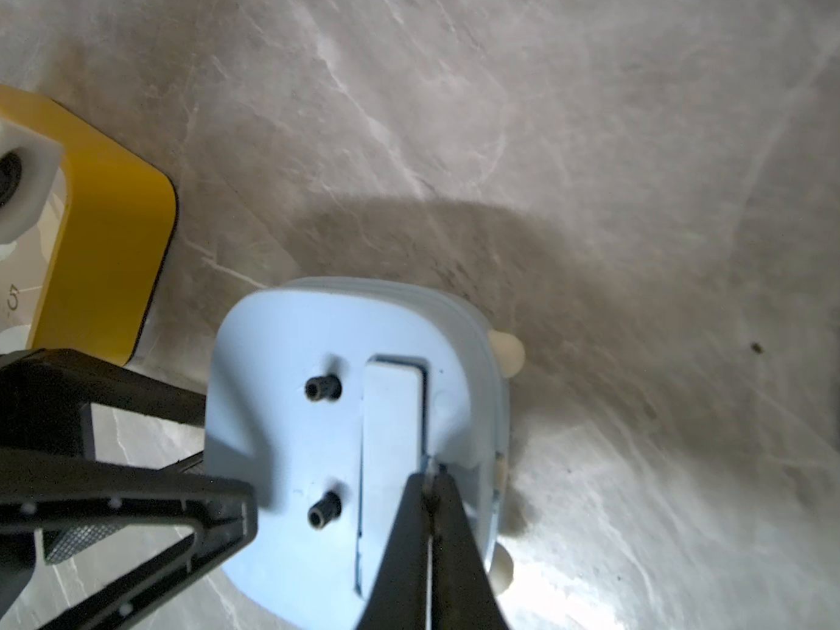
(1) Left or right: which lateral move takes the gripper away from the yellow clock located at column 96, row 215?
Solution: right
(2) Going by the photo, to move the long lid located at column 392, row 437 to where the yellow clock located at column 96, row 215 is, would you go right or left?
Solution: left
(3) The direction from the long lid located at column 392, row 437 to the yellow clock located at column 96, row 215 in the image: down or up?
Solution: up
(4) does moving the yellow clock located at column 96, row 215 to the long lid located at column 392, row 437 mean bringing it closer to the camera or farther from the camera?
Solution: closer
